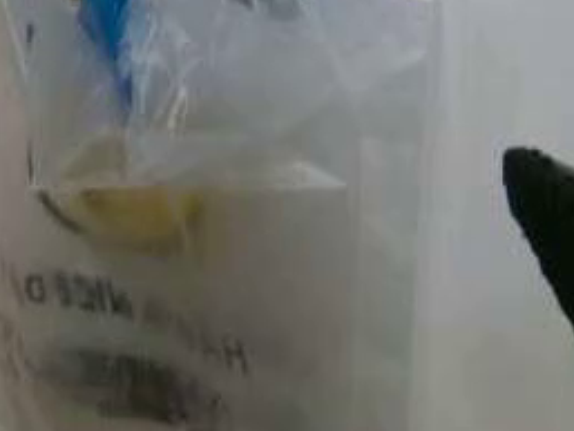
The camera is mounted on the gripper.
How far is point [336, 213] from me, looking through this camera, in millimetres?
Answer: ~395 millimetres.
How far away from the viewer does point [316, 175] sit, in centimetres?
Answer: ~39.4 centimetres.
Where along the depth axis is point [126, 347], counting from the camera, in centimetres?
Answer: ~45.9 centimetres.
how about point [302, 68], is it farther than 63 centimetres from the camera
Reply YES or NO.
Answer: NO.
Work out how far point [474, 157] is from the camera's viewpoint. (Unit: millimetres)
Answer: ~395 millimetres.
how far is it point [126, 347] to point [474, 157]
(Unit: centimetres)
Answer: ~22.3 centimetres.
